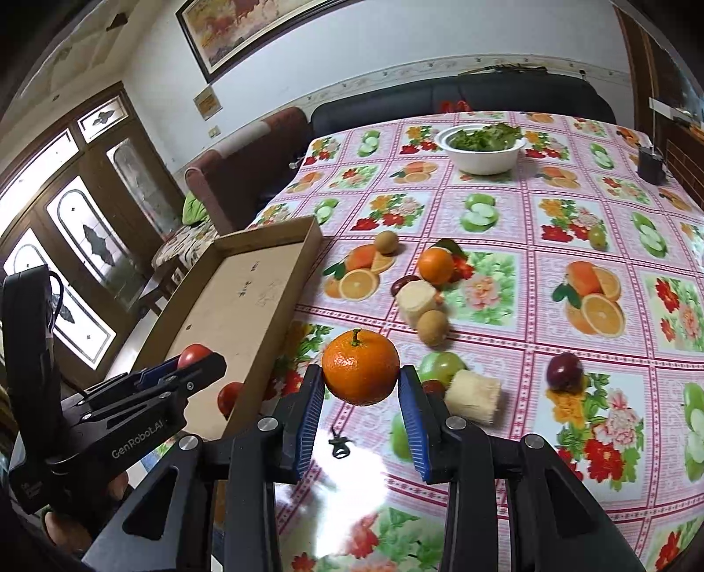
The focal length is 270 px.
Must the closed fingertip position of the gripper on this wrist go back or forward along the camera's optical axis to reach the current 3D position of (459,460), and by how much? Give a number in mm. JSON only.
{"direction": "back", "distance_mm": 70}

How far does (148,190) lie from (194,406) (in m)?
3.36

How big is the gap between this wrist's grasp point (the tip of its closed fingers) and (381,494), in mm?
88

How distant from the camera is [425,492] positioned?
0.443ft

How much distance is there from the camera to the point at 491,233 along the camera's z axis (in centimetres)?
27.2

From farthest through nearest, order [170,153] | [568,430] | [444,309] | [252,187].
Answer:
[170,153] > [252,187] > [444,309] > [568,430]

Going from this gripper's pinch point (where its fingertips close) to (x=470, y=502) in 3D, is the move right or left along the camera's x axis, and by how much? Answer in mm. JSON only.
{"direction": "right", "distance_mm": 23}

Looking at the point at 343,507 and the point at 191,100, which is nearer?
the point at 343,507

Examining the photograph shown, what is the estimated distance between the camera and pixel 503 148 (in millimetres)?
323

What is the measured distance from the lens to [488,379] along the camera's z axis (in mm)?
150

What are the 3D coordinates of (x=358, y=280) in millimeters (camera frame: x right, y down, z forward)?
(-1, -24, 289)

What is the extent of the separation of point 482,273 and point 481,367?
0.10m

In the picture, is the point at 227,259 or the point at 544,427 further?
the point at 227,259

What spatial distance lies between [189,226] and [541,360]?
287.1 cm

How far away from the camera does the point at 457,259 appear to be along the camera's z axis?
263 mm

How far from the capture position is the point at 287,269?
33.9 centimetres

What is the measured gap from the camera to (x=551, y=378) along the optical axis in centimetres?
14.2

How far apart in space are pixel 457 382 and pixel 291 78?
216.9 cm

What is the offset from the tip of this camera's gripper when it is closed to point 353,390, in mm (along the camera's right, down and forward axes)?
(-4, -1, -21)

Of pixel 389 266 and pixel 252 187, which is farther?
pixel 252 187

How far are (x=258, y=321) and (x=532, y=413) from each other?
27.5cm

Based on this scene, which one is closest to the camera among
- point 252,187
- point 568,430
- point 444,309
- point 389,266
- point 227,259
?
point 568,430

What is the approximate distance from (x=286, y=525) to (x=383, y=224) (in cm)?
34.4

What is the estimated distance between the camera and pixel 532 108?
89.0cm

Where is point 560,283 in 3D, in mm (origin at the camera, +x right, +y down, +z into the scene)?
(186, -18, 201)

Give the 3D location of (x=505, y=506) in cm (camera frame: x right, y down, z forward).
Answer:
(8.6, 12.0, 10.8)

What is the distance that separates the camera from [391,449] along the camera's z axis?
0.16 m
